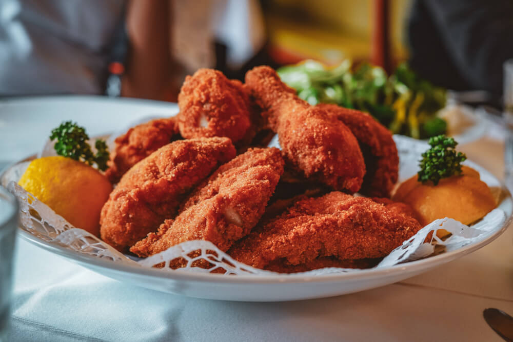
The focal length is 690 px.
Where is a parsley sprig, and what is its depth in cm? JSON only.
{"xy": [79, 145], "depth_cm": 50.1}
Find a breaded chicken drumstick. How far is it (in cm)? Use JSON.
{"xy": [308, 134], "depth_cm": 45.0}
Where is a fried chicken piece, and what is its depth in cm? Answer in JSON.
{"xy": [326, 233], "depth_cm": 41.2}
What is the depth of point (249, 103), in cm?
50.4
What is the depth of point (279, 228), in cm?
42.3
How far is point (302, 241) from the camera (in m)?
0.408
